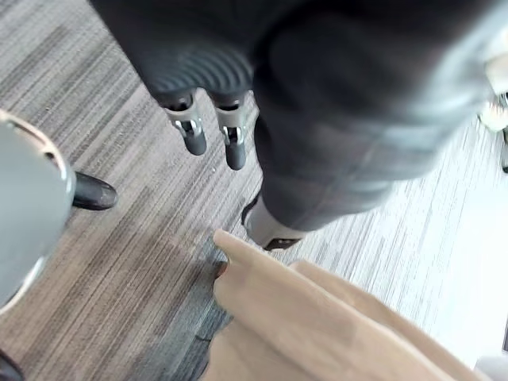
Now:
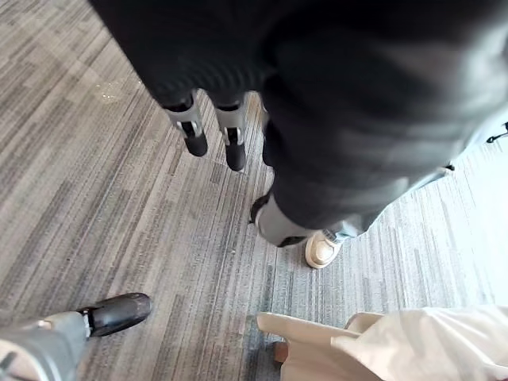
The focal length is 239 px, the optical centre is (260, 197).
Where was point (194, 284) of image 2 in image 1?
[166, 184]
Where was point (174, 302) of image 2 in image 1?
[141, 192]
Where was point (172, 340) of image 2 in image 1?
[130, 223]
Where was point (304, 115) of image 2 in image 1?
on the gripper
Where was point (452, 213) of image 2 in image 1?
[433, 221]
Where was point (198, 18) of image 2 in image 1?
on the gripper
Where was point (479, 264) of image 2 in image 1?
[432, 273]
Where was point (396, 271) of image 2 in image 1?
[356, 248]
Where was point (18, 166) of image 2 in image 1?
out of view
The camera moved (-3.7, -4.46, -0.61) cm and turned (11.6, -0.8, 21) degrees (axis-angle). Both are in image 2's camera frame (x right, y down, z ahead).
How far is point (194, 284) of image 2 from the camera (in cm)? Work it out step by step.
In image 1: (166, 184)
Lens distortion: small
Corrected for the turn = (166, 184) rotated by (-11.6, 0.8, -21) degrees = (178, 266)
Shift in y = 266 - 284 = -18 px
Pixels from centre = 266 - 197 = 69 px
Depth = (focal length * move down - pixels from centre * move ahead) / shift = (239 * (-4.46) - 69 * (-0.61)) / (-18) = (-1065.94 - (-42.09)) / (-18) = -1023.85 / (-18) = 56.9 cm
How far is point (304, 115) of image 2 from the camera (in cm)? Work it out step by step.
In image 1: it moves with the camera, so can't triangulate
Estimated depth: about 5.3 cm
